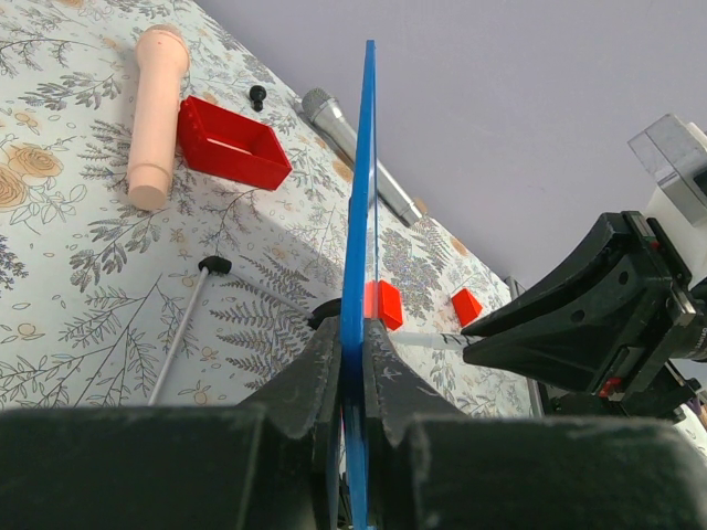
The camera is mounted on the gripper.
sensor-to-surface at x=450, y=510 distance ... 3.0 cm
depth to the surface at x=492, y=361 ... 30.3 cm
the surface at x=562, y=366 z-depth ... 28.7 cm
